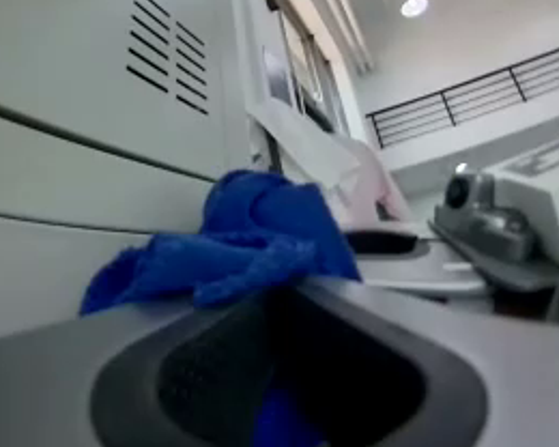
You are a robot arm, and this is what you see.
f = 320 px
Q: How far into the scene is the spot at pixel (491, 93), counting from the camera (centimeters)? Answer in JSON.
A: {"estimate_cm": 481.5}
Q: How far is the spot at pixel (127, 18) from where the picture was taken (centimeters)? Answer in JSON.
A: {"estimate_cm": 12.9}
Q: Find which of the spot at pixel (407, 112) and the spot at pixel (484, 218) lies farther from the camera. Answer in JSON.
A: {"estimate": "spot at pixel (407, 112)"}
Q: how far is the spot at pixel (495, 104) from the spot at pixel (74, 261) in real life
(Unit: centimeters) Answer in JSON.
A: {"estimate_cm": 637.7}
Q: Which of the spot at pixel (392, 239) and the spot at pixel (74, 261) is at the front, depth-wise? Answer in JSON.
A: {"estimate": "spot at pixel (74, 261)"}
